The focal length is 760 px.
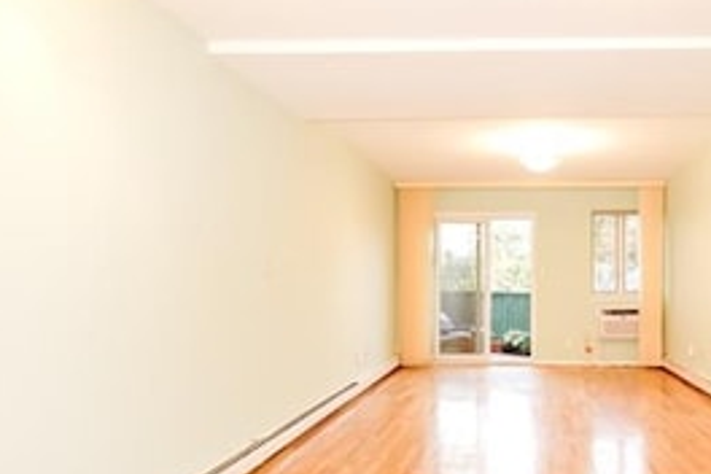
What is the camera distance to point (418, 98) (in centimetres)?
448

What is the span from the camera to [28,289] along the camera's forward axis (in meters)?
2.60

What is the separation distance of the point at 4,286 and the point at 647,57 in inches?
113

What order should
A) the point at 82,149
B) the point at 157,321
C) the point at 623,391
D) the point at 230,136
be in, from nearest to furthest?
the point at 82,149 < the point at 157,321 < the point at 230,136 < the point at 623,391

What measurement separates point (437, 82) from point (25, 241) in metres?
2.26

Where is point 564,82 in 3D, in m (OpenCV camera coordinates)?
(1.16, -0.84, 4.00)

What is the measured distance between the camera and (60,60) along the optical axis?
2802 mm

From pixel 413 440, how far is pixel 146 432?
7.73 feet

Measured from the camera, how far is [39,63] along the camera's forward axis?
8.82 feet

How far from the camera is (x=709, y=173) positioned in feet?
22.7

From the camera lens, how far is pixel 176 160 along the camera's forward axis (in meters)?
3.64

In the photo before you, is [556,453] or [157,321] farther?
[556,453]

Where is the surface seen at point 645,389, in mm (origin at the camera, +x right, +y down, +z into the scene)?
(2960, 1550, 7221)

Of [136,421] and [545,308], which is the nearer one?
[136,421]

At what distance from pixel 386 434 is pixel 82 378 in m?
2.98

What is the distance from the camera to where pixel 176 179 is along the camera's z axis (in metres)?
3.64

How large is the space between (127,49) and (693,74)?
2.72 metres

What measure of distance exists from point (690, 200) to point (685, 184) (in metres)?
0.34

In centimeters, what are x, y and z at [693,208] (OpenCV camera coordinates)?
(365, -31, 760)

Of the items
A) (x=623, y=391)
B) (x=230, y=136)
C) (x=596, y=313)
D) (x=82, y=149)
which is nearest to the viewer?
(x=82, y=149)

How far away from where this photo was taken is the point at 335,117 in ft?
17.2

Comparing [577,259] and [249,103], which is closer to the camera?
[249,103]

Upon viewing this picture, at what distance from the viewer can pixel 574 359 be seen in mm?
9372
